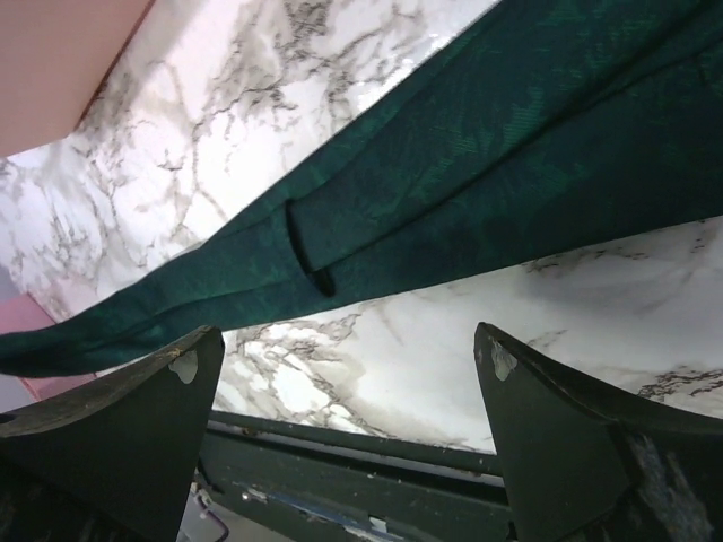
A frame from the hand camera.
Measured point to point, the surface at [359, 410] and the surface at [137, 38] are 9.1 inches apart.
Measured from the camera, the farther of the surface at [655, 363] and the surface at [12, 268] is the surface at [12, 268].
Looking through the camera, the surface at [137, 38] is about 8.7 inches away.
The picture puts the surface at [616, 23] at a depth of 4.0 inches.
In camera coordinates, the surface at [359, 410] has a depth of 10.3 inches.
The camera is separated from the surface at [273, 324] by 10.7 inches.
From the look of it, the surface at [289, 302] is 9.3 inches from the camera.
